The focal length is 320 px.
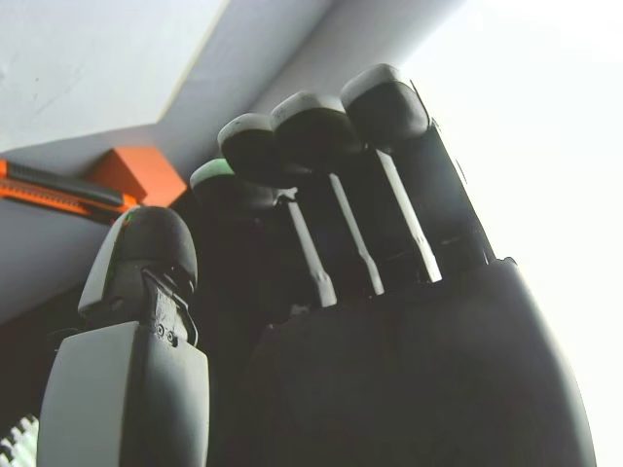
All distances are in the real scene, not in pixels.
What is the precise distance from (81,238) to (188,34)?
1.256 feet

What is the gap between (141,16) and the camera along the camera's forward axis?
0.663 ft

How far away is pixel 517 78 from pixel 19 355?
0.937 metres

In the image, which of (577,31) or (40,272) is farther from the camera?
(40,272)

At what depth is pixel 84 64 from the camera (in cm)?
20.4

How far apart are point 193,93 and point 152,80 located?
7.1 cm

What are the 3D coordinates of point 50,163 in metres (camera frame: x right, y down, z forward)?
(-0.249, -0.074, 0.277)

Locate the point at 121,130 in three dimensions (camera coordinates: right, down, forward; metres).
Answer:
(-0.204, -0.113, 0.306)

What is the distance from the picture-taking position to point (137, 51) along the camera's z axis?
0.746 feet

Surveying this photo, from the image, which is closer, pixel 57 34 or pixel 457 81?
pixel 57 34

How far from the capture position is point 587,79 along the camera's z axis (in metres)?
0.332

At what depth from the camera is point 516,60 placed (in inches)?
13.65

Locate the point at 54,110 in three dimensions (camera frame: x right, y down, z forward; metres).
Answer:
(-0.197, -0.098, 0.221)

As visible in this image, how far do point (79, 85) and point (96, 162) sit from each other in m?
0.133

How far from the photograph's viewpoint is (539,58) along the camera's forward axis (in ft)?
1.111

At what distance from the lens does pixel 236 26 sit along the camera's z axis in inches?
11.22

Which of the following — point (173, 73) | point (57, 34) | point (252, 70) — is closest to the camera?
point (57, 34)

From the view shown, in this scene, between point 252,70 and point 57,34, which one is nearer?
point 57,34

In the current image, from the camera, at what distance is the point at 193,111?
371 millimetres

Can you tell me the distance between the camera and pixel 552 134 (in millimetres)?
362

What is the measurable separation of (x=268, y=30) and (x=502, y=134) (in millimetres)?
287

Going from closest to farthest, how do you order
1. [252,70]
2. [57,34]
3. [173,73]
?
[57,34]
[173,73]
[252,70]

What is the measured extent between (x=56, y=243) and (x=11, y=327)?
13.36 inches
